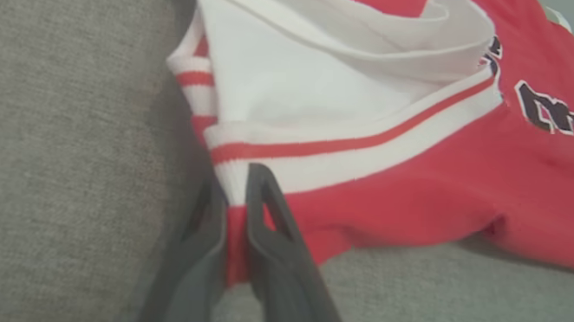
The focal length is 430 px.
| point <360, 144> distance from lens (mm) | 150 |
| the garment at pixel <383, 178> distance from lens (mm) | 153 |
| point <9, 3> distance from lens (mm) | 112 |
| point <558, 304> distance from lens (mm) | 199 |
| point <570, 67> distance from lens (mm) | 338 |
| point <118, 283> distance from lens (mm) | 102 |
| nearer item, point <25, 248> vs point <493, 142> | point <25, 248> |
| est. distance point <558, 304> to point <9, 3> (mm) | 242 |
